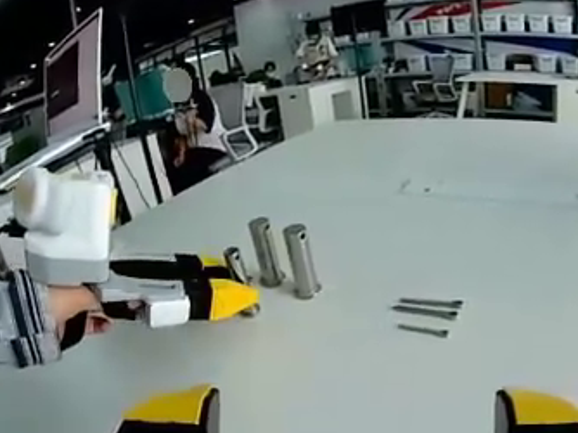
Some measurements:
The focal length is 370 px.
Q1. Which is at less depth: pixel (109,12) or pixel (77,219)?
(a) pixel (77,219)
(b) pixel (109,12)
A1. a

Q2. What is the depth value of pixel (322,338)?
(a) 0.5 ft
(b) 0.9 ft
A2. b

Q3. When you look at this picture and think about how far things are from the camera, which would you say is nearer, pixel (232,130) or pixel (57,70)?
(a) pixel (57,70)
(b) pixel (232,130)
A3. a

Q4. pixel (312,92) vs pixel (433,104), which is further away
(a) pixel (312,92)
(b) pixel (433,104)
A4. b

